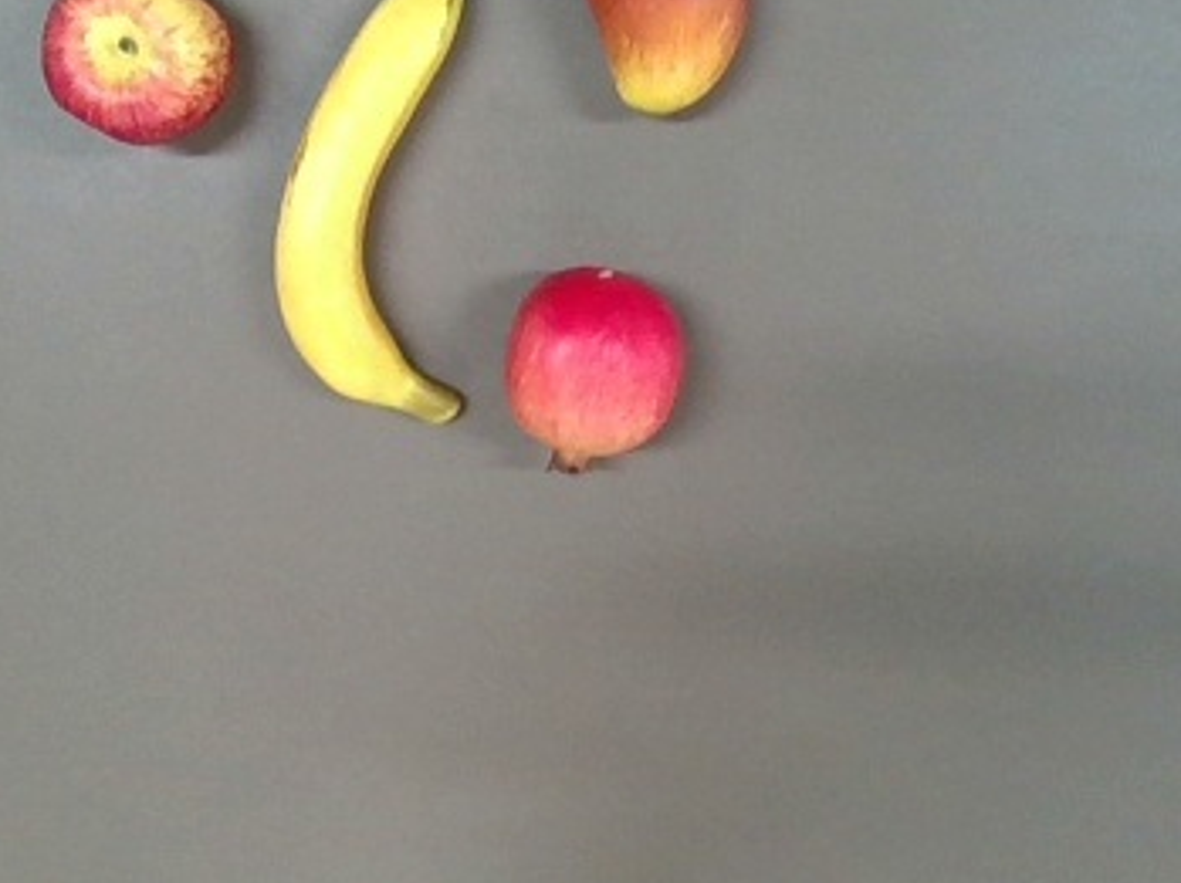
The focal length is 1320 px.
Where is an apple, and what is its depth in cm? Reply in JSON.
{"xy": [137, 45], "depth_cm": 51.8}
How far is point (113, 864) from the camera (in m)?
0.66
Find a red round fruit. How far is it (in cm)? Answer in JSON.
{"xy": [597, 340], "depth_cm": 52.5}
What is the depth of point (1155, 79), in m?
0.55
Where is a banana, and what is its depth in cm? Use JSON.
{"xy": [377, 86], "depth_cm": 54.0}
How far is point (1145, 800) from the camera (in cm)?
61.7
